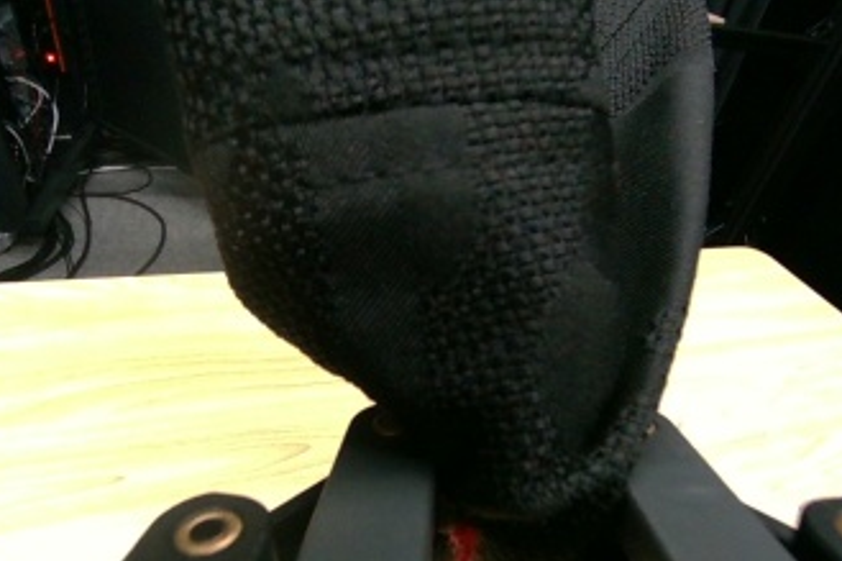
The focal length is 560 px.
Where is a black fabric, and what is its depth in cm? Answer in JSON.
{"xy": [449, 144], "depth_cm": 5.8}
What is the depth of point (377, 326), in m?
0.064
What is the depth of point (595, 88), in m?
0.061
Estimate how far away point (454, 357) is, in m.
0.064
